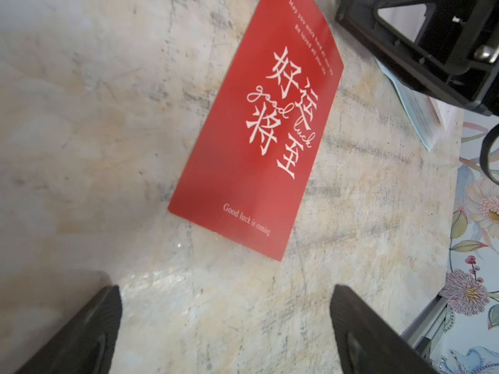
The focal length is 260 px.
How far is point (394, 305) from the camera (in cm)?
33.8
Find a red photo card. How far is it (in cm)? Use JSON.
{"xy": [242, 184], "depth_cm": 13.7}
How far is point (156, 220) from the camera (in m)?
0.11
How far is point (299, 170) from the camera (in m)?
0.17
